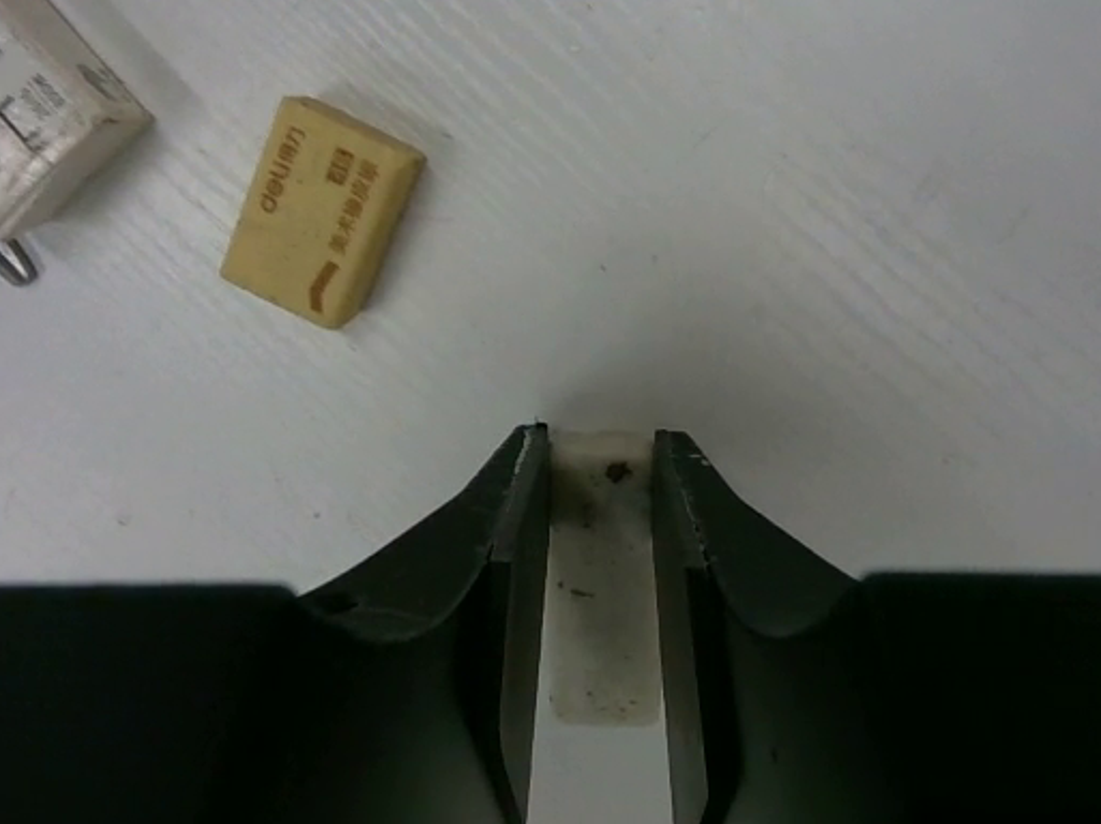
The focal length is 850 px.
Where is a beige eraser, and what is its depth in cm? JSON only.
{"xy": [333, 183], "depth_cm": 13.3}
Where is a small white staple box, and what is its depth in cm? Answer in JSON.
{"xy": [22, 108], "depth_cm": 13.1}
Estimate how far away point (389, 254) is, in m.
0.147
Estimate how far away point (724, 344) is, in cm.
14.6
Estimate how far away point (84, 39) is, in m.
0.142
